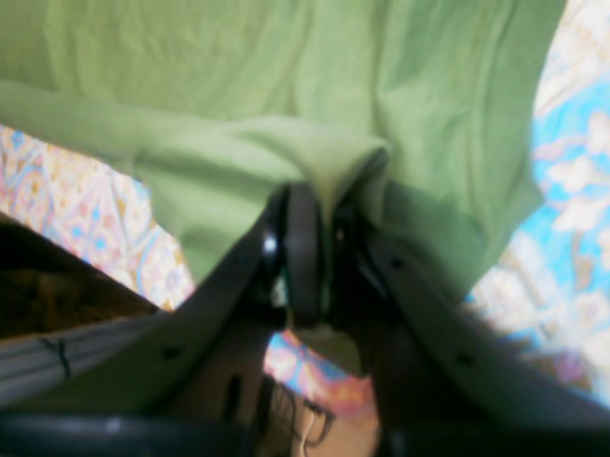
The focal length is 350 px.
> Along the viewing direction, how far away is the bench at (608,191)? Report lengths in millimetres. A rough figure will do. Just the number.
140
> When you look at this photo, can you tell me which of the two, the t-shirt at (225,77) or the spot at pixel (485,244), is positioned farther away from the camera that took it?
t-shirt at (225,77)
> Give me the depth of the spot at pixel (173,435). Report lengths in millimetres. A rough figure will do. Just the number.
39
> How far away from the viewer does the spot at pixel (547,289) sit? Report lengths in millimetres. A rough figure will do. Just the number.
150
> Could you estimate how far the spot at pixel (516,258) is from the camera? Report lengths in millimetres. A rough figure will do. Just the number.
156
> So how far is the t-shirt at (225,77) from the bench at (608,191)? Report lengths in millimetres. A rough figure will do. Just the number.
228
